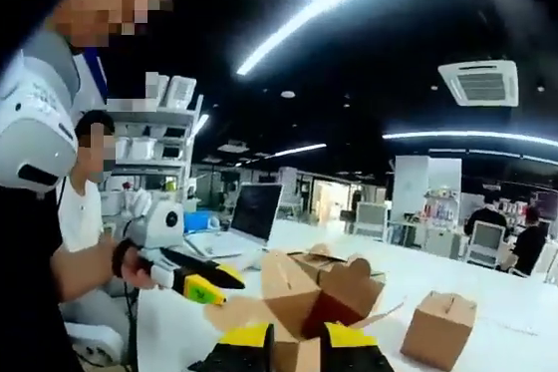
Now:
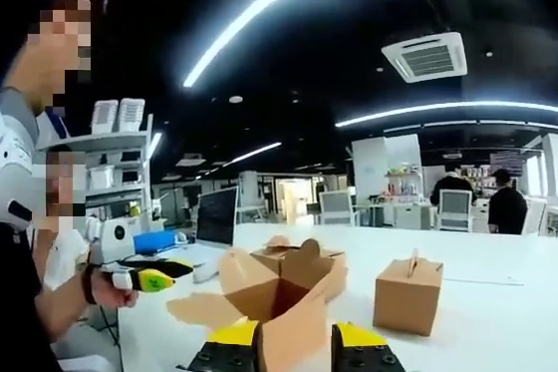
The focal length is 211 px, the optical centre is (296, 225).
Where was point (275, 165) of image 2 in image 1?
[316, 165]
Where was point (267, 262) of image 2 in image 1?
[309, 271]
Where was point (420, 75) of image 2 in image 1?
[473, 99]
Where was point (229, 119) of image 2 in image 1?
[278, 112]
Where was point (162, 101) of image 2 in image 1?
[214, 84]
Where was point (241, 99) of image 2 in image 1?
[293, 94]
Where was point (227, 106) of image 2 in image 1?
[278, 99]
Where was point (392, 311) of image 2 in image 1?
[421, 343]
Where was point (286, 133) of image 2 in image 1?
[333, 135]
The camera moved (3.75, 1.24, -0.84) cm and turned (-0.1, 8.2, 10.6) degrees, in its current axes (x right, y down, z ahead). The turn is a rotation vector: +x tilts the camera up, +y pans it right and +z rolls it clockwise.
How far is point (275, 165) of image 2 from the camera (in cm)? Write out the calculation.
Match in image 1: (316, 165)
Lens distortion: small
Corrected for the turn = (316, 165) rotated by (0.1, -8.2, -10.6) degrees = (274, 165)
Disparity in x = 274 - 275 = -1 px, too small to triangulate
Depth by eye ≈ 531.2 cm
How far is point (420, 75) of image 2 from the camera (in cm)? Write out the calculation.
Match in image 1: (473, 99)
Lens distortion: too large to triangulate
Depth by eye ≈ 175.6 cm
